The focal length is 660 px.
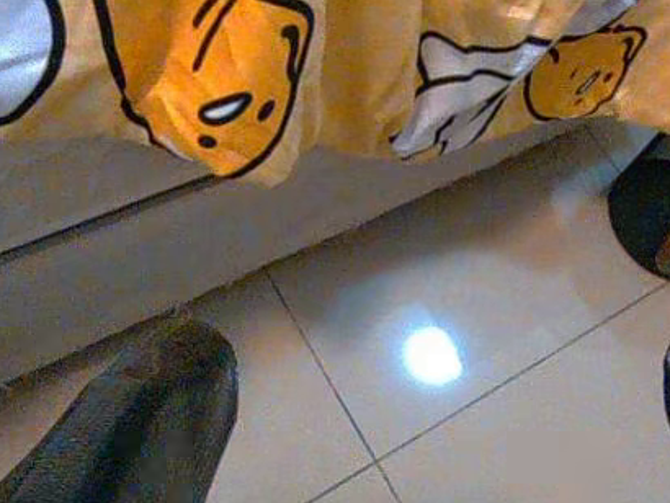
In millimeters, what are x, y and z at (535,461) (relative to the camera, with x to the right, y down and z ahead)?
(229, 241, 726)

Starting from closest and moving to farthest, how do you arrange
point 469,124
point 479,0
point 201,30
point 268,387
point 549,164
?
point 201,30 < point 479,0 < point 469,124 < point 268,387 < point 549,164

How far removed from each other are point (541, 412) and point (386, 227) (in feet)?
0.957

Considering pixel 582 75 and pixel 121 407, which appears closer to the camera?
pixel 121 407

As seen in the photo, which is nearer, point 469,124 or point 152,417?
point 152,417

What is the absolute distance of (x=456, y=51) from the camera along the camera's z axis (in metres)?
0.454

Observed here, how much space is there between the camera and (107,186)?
0.469m

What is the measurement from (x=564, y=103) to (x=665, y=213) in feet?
0.930

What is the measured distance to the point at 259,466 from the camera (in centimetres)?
68.0

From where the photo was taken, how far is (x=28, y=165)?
0.407m

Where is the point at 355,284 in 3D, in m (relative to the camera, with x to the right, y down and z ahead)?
(0.025, 0.041, 0.787)

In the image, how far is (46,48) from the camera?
0.324m

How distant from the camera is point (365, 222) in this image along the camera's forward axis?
826 mm

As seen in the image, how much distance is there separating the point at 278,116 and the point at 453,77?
159 millimetres

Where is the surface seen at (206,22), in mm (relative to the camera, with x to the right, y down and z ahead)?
(-61, -111, 337)

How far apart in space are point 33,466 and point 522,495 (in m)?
0.725

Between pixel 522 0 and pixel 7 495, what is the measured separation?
44.8cm

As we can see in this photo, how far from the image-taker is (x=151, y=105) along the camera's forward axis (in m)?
0.365

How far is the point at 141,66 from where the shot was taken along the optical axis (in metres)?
0.351

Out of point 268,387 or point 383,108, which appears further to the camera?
point 268,387

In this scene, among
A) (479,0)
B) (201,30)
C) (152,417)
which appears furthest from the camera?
(479,0)

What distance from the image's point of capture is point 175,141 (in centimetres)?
37.3

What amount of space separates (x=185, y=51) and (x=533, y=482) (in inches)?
23.41
